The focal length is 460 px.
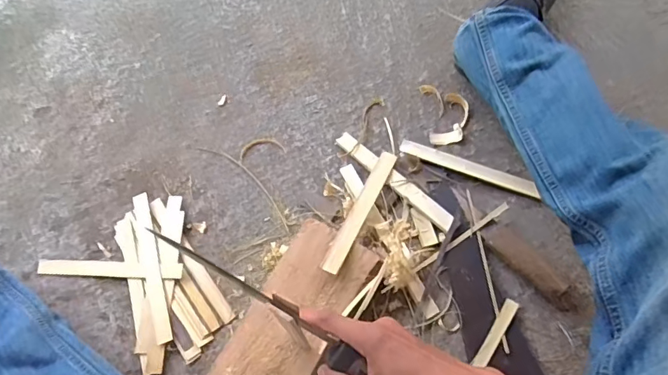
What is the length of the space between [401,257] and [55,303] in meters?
0.50

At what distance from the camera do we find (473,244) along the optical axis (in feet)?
2.14

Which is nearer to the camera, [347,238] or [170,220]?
[347,238]

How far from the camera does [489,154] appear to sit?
0.73 metres

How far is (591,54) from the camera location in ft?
2.52

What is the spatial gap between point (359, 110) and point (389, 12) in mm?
212

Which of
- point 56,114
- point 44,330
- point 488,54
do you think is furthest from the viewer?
point 56,114

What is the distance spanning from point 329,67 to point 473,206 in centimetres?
33.9

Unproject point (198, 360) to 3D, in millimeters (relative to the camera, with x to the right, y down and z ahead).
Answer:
(-184, 235, 630)

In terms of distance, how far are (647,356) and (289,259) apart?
399 mm

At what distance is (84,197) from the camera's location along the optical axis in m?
0.73

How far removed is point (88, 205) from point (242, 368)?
0.37 metres

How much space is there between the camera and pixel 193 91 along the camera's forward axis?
2.624 feet

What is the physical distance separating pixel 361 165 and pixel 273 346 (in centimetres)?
29.2

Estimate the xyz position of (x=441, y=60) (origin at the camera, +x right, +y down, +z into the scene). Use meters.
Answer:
(0.182, -0.214, 0.784)

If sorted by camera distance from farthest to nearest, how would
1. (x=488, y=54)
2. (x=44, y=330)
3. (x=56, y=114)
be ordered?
(x=56, y=114) > (x=488, y=54) > (x=44, y=330)

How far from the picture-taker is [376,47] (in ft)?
2.66

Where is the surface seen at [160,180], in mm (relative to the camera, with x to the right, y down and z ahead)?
(-276, -11, 739)

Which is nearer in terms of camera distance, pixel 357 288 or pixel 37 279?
pixel 357 288

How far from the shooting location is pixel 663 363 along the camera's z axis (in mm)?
390

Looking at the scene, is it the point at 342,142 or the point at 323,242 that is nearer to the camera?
the point at 323,242

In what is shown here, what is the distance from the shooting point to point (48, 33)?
2.815 feet

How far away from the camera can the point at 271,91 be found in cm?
79.1
